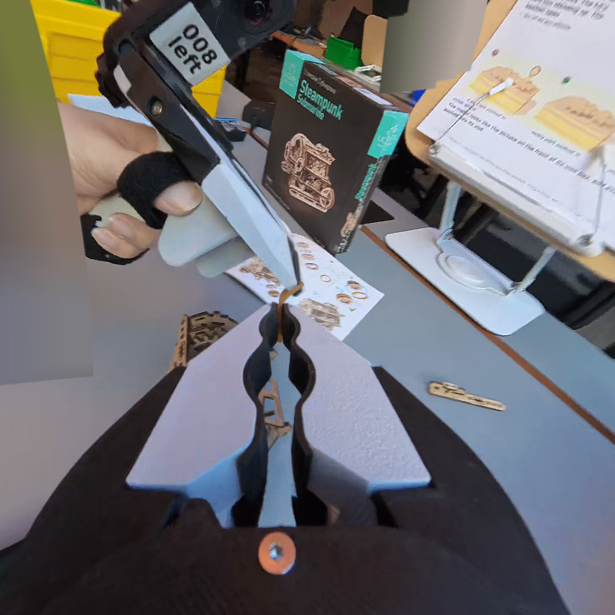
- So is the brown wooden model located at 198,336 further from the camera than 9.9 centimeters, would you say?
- Yep.
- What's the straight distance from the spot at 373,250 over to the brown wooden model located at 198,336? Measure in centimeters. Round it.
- 35 centimeters.
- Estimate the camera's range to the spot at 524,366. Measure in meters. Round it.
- 0.40 meters.
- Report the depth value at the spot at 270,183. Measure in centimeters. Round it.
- 51 centimeters.
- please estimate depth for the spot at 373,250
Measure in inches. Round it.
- 19 inches.
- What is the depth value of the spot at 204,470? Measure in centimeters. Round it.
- 6 centimeters.
